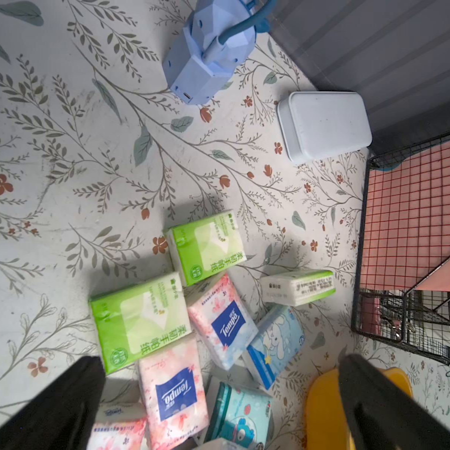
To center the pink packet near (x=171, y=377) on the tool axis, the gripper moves four centimetres to the left and eleven centimetres down.
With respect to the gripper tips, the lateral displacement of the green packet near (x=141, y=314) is six centimetres to the left.
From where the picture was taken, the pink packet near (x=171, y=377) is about twenty-one centimetres away.
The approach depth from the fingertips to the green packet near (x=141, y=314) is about nine centimetres.
